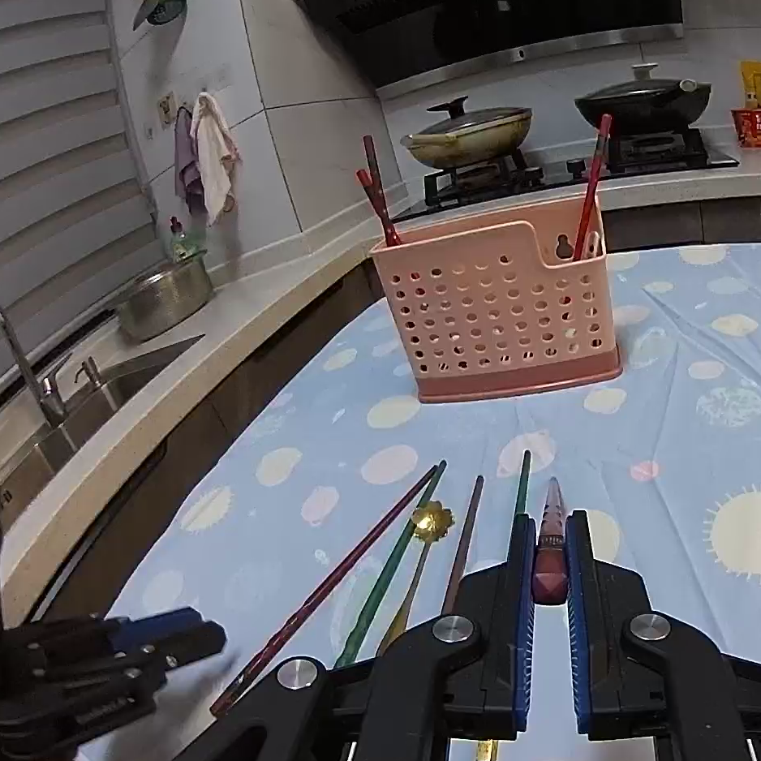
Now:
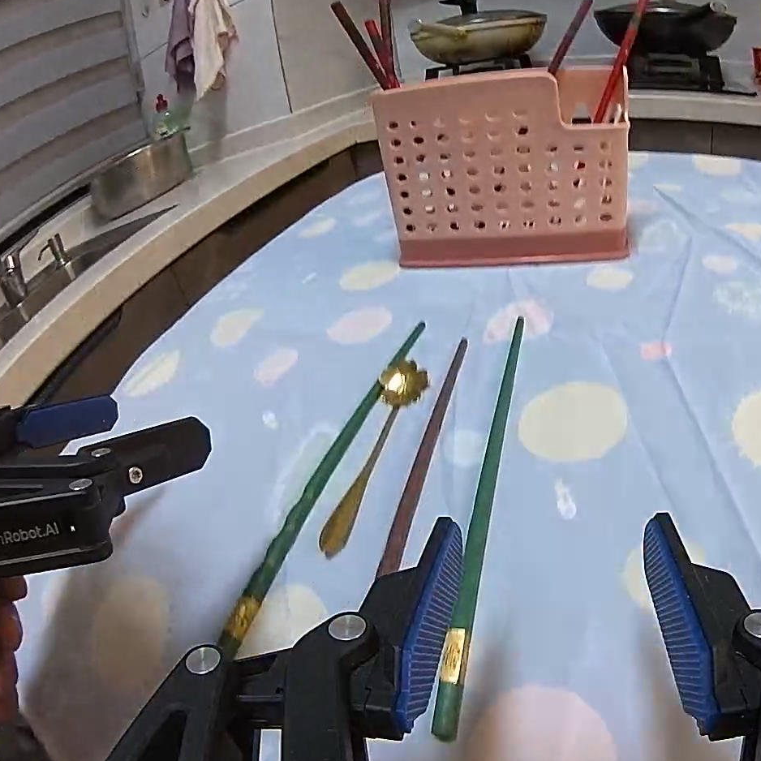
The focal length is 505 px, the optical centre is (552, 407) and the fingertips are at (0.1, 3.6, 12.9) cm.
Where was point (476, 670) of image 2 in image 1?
[505, 756]
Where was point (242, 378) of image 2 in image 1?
[291, 516]
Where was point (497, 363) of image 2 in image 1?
[509, 497]
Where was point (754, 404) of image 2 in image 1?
[731, 510]
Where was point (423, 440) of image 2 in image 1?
[452, 572]
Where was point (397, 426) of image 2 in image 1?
[429, 560]
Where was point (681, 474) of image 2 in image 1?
[665, 587]
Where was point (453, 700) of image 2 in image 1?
out of view
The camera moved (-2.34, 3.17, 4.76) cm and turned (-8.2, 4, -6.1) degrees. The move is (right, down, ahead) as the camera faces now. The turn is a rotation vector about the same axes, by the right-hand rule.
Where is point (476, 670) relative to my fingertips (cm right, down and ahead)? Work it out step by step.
In image 1: (505, 756)
Lens distortion: too large to triangulate
Depth by eye ~ 15.4 cm
Right of the camera ~ -2.6 cm
Down from the camera ~ 9.0 cm
From the fingertips = (right, down, depth) - fingertips = (-2.6, 9.0, 15.4) - (0.1, 3.6, 12.9) = (-2.7, 5.4, 2.5) cm
Between the fingers? no
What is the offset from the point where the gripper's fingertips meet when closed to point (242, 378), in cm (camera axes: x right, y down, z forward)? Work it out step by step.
In image 1: (291, 516)
Lens distortion: too large to triangulate
Depth by eye ~ 29.1 cm
Right of the camera ~ -20.7 cm
Down from the camera ~ -1.9 cm
From the fingertips = (right, down, depth) - fingertips = (-20.7, -1.9, 29.1) - (0.1, 3.6, 12.9) = (-20.8, -5.5, 16.2) cm
Between the fingers? no
